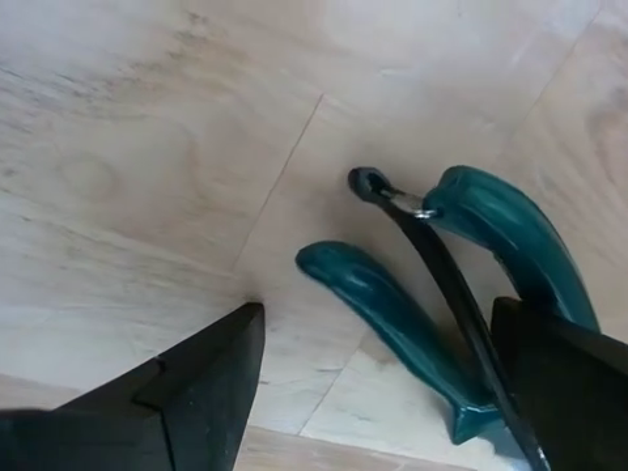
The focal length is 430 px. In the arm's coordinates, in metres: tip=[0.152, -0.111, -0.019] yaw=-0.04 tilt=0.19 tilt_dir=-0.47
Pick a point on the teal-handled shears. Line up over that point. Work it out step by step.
Teal-handled shears: at (462, 288)
Spot straight below the gripper: (373, 313)
Error right in the picture ≈ 0.015 m
Error up in the picture ≈ 0.015 m
Picture right, in the arm's axes = (cos(yaw), sin(yaw)) = (cos(-0.04), sin(-0.04)) = (0.999, -0.040)
Picture up, in the arm's axes = (-sin(yaw), cos(yaw)) = (0.040, 0.999)
Move = error right × picture right + error up × picture up = 0.015 × (0.999, -0.040) + 0.015 × (0.040, 0.999) = (0.016, 0.014) m
New position = tip + move = (0.152, -0.111) + (0.016, 0.014) = (0.168, -0.097) m
Length of the move = √(0.016² + 0.014²) = 0.021 m
Lined up to begin with (within 0.02 m)? 0.021 ≥ 0.02, so no
